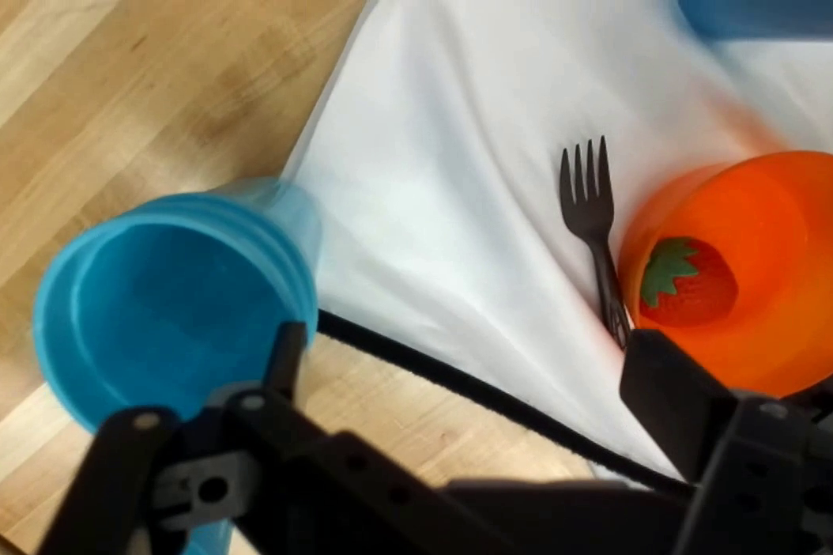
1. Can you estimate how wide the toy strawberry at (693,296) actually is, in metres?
0.047m
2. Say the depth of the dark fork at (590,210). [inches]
11.6in
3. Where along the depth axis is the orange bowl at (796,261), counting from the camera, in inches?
11.8in
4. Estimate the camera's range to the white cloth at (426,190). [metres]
0.290m
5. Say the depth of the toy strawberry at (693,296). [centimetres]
27.1cm
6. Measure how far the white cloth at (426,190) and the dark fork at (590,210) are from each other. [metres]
0.085m
